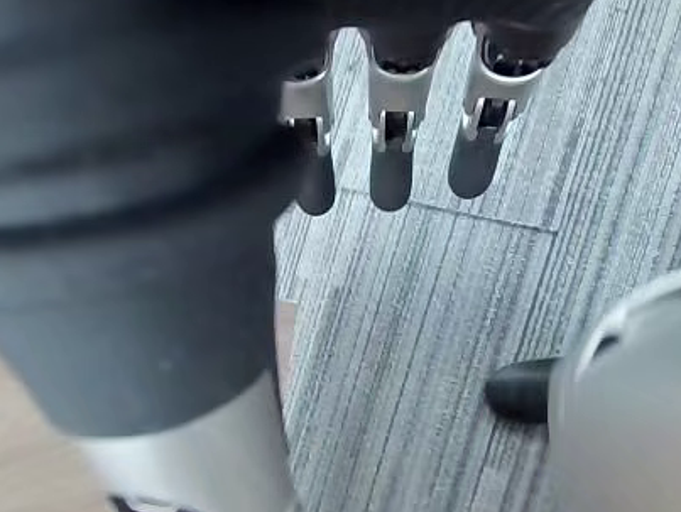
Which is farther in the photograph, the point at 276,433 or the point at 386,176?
the point at 386,176

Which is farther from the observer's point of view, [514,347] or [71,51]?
[514,347]

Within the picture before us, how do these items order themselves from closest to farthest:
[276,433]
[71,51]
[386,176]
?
[71,51]
[276,433]
[386,176]

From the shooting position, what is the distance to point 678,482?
5.91 inches

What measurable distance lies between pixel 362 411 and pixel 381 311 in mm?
129

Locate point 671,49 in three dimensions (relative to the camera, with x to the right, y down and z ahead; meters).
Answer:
(0.356, -0.219, 0.587)

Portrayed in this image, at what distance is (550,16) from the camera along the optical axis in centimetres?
7.7

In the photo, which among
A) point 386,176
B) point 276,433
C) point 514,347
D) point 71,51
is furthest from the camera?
point 514,347

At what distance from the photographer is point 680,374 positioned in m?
0.162

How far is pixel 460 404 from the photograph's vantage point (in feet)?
1.929

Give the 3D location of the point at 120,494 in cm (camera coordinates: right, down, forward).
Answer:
(-2.7, 2.9, 6.0)

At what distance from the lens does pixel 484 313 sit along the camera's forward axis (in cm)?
60.2

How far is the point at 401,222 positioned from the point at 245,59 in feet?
2.060

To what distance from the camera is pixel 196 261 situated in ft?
0.153

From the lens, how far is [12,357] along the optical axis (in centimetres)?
5.0

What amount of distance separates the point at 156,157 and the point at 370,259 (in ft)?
2.077

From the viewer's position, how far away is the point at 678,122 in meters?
0.569

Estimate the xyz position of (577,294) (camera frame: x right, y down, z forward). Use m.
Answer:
(0.260, 0.044, 0.568)

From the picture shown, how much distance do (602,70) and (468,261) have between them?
255 millimetres

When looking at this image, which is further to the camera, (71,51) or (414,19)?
(414,19)

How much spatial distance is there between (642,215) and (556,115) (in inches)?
5.93

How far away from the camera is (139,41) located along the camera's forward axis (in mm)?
40

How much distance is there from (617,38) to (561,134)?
118mm
